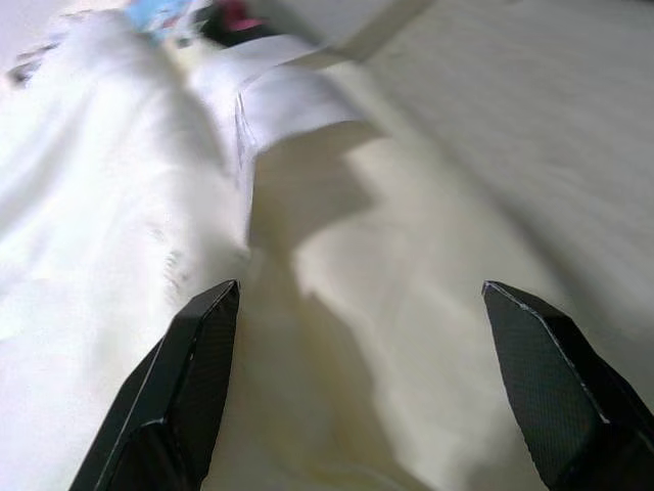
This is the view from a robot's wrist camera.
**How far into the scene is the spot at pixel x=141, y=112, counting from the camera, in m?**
0.201 metres.

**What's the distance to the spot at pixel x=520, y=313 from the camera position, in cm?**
9.0 centimetres.

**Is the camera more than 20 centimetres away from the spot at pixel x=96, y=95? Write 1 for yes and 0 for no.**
1

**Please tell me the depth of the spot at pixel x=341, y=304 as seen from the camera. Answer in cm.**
12.4 centimetres.

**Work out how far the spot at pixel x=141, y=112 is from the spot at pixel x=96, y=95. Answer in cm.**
6.2 centimetres.

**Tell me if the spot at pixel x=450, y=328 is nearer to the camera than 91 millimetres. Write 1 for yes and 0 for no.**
0

